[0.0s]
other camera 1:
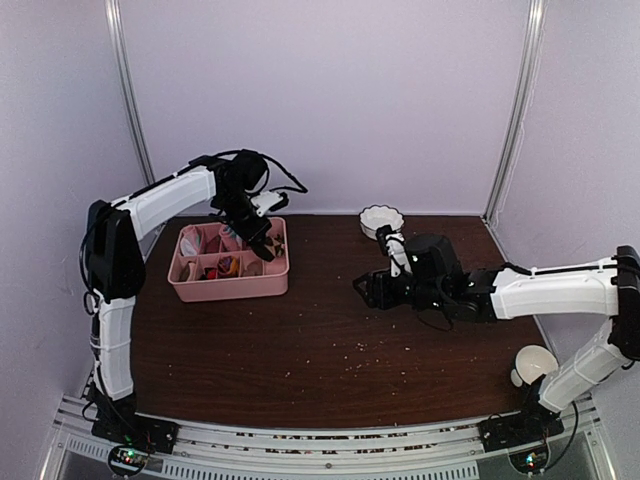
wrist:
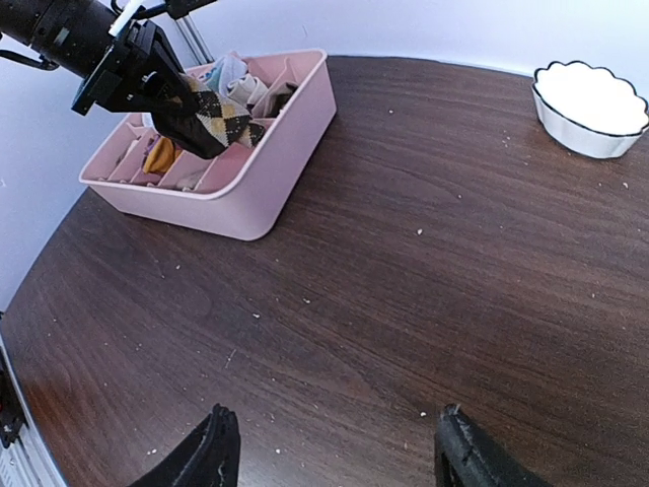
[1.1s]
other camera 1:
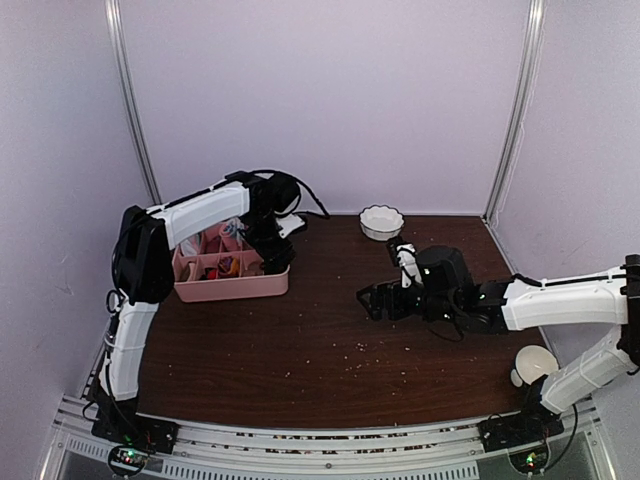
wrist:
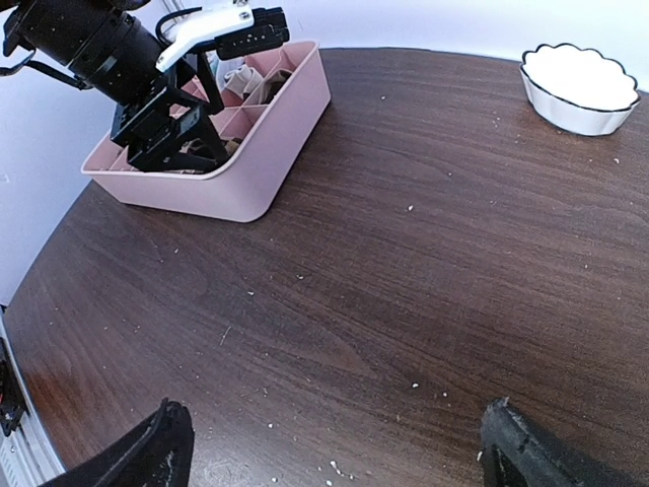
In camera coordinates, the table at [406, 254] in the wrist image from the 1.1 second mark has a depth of 27.4 cm.
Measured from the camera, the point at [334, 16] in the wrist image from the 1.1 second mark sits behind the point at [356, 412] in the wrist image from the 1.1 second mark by 27.7 cm.
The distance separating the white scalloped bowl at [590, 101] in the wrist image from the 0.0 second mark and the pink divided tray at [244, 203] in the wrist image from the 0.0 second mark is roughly 40.6 cm.
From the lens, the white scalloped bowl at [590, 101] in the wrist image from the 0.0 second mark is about 30.3 cm away.
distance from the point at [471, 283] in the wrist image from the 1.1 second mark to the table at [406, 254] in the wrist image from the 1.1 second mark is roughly 5.8 cm
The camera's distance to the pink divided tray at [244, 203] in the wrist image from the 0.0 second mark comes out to 29.0 cm.
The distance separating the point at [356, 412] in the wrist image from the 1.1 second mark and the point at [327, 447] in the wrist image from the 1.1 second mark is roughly 3.3 cm.
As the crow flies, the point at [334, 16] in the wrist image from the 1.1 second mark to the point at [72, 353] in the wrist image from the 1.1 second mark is 63.1 cm.
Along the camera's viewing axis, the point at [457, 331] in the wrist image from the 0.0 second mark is 23.7 cm out.
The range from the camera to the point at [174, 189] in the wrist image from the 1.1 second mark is 32.0 cm.
